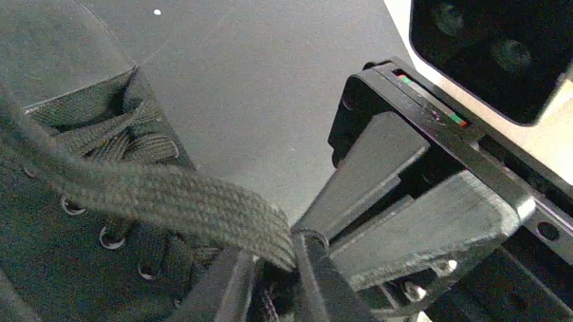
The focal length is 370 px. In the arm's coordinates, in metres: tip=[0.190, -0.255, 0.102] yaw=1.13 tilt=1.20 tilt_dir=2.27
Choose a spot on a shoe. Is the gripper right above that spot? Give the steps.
Shoe: at (51, 213)
Where the gripper would land: (170, 280)
Offset right in the picture: about -0.038 m
Offset up in the picture: about 0.017 m
Picture right, in the arm's axes = (cos(yaw), sin(yaw)) = (cos(1.13), sin(1.13)) = (0.427, 0.904)
Picture up, in the arm's axes = (-sin(yaw), cos(yaw)) = (-0.904, 0.427)
Move = offset right * picture right + offset up * picture up = -0.038 * (0.427, 0.904) + 0.017 * (-0.904, 0.427) = (-0.032, -0.027) m
New position = tip + move = (0.190, -0.255) + (-0.032, -0.027) = (0.158, -0.282) m
Length of the move = sqrt((-0.032)^2 + (-0.027)^2) = 0.042 m
Lined up (within 0.02 m)? 0.042 >= 0.02, so no
